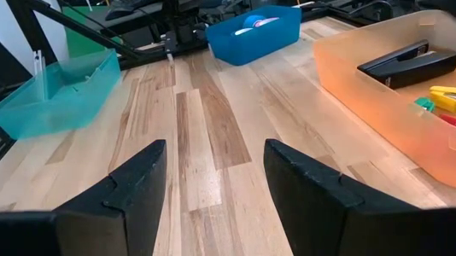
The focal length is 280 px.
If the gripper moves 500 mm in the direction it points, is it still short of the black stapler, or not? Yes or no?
no

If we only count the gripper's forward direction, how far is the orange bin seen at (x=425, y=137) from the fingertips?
roughly 116 mm

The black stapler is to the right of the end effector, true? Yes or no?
yes

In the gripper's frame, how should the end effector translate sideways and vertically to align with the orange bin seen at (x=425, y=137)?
191 mm right and 56 mm down

